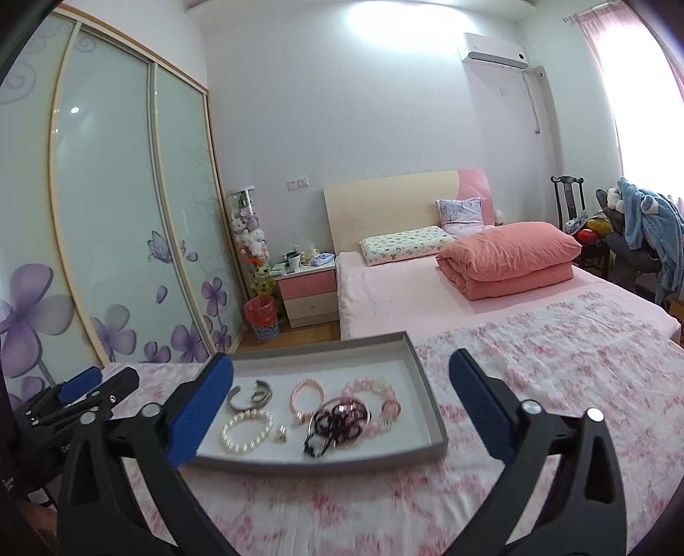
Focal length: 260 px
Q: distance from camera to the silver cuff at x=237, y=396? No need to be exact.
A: 34 cm
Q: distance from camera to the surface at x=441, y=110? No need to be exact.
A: 191 cm
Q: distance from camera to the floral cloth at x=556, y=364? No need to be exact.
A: 26 cm
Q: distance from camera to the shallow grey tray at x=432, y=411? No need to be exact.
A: 24 cm
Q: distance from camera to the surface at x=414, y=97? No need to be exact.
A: 187 cm
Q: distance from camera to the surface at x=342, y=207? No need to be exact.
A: 210 cm
